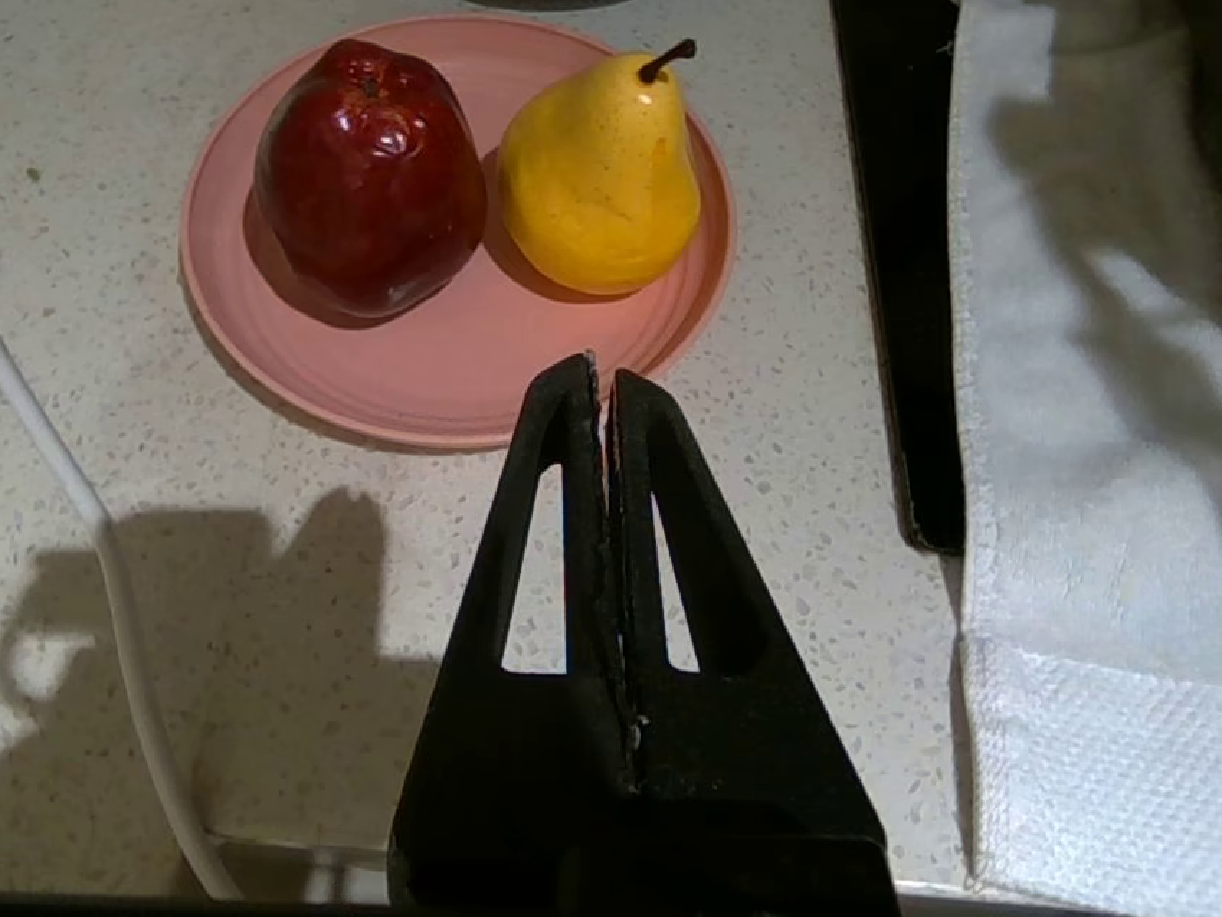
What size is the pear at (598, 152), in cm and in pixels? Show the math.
Real size ≈ 7.5 cm
Endpoints: (595, 64), (603, 294)
Size in pixels = sqrt((603 - 595)^2 + (294 - 64)^2) = 230 px
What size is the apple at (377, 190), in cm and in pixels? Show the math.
Real size ≈ 7.8 cm
Endpoints: (312, 66), (432, 294)
Size in pixels = sqrt((432 - 312)^2 + (294 - 66)^2) = 258 px
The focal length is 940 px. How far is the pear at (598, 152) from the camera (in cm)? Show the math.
Depth = focal length * real size / size in pixels = 940 * 7.5 / 230 = 30.7 cm
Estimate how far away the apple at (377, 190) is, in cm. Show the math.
Depth = focal length * real size / size in pixels = 940 * 7.8 / 258 = 28.4 cm
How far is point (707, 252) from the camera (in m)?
0.35
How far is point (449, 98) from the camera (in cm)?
28.8
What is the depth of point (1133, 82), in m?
0.40
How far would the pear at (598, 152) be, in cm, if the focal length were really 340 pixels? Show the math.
Depth = focal length * real size / size in pixels = 340 * 7.5 / 230 = 11.1 cm
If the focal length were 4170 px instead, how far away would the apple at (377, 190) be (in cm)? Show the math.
Depth = focal length * real size / size in pixels = 4170 * 7.8 / 258 = 126.1 cm
